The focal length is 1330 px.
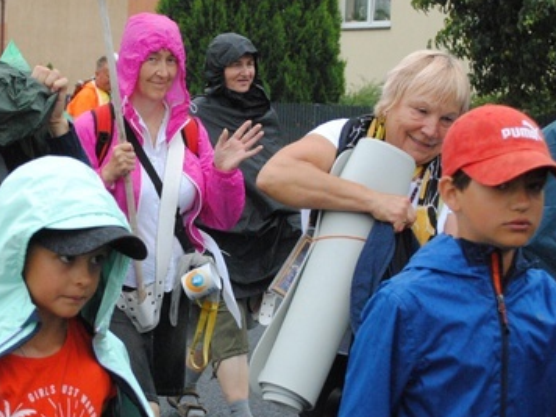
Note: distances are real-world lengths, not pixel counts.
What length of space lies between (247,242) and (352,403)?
13.6 feet

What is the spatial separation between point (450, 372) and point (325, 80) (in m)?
22.7

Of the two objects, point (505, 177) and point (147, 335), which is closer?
point (505, 177)

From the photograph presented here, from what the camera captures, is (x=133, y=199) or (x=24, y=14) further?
(x=24, y=14)

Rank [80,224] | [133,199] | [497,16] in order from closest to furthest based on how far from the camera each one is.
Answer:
[80,224] → [133,199] → [497,16]

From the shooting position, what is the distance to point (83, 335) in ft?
9.80

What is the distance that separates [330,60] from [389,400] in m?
22.8

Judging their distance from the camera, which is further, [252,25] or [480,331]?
[252,25]

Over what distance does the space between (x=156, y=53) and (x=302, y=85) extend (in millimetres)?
20094

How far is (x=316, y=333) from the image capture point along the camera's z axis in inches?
140

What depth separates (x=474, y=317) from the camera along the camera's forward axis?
297 centimetres

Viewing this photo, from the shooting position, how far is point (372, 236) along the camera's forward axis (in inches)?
142

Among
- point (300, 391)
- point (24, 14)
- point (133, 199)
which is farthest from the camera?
point (24, 14)

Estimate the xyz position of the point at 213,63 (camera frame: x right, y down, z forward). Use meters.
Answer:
(-0.36, -0.80, 7.36)

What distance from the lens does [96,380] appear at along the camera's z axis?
9.59 ft

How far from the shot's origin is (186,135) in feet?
17.2

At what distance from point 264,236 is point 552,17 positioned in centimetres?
1235

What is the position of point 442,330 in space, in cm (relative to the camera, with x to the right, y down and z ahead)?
(36, 27, 296)

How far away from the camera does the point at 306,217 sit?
388cm

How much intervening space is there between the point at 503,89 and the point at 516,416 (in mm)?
17104

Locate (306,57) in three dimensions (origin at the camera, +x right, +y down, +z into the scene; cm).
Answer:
(53, -284, 2513)

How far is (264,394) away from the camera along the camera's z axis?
11.8 ft

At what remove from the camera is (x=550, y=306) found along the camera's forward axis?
3.09 metres
